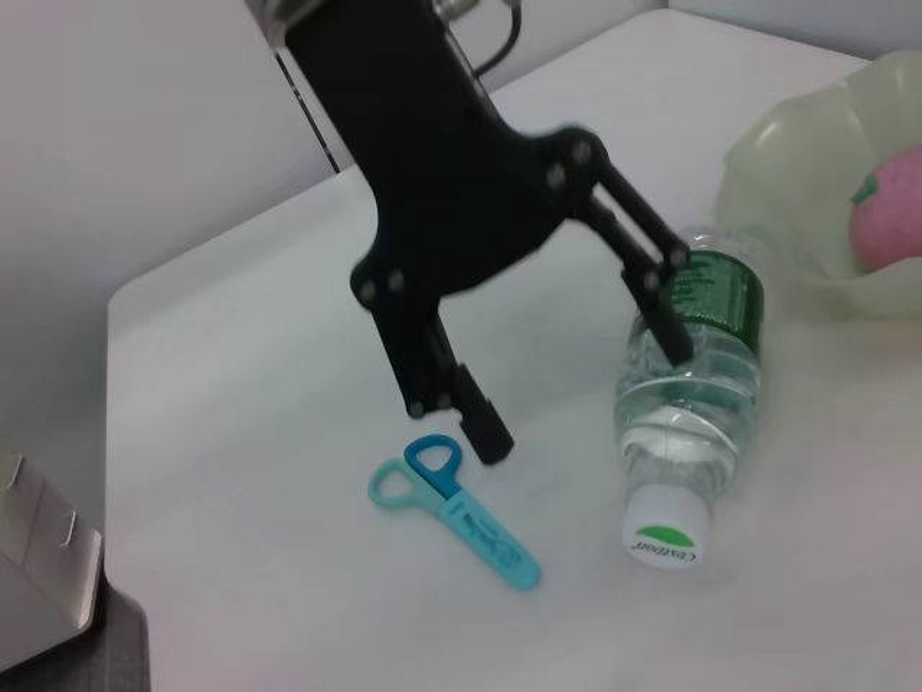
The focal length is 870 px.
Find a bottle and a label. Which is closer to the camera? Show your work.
Bottle: pixel (686, 417), depth ≈ 34.5 cm
Label: pixel (715, 291), depth ≈ 38.8 cm
Compare the depths: 34.5 < 38.8
Answer: bottle
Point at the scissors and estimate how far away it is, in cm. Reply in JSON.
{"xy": [437, 490], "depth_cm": 42.8}
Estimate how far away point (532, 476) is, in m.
0.423
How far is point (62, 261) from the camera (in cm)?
77.8
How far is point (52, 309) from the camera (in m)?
0.793
